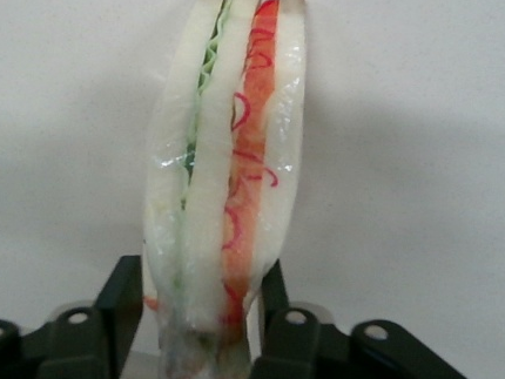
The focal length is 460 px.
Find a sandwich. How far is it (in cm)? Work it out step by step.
Position in the image: (227, 163)
Edges: (144, 195), (294, 204)
Size in pixels = √((294 − 144)² + (204 − 195)²) = 150 px
Actual size ≈ 4.7 cm
Depth = focal length × actual size ÷ size in pixels = 460 × 4.7 ÷ 150 = 14.4 cm
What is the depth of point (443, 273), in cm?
23.4
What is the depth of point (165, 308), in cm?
13.8
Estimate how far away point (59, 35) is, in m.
0.21
